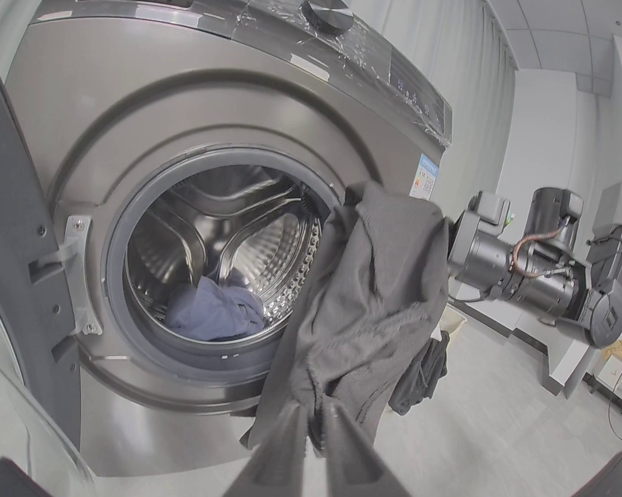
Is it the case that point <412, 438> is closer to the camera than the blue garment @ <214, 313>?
no
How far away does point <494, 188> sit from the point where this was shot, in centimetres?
~191.4 centimetres
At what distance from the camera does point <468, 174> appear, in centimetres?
~150.3 centimetres
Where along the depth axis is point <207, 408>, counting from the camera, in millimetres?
~276 millimetres
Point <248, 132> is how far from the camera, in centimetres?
~21.6 centimetres
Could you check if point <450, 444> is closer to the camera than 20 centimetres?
no
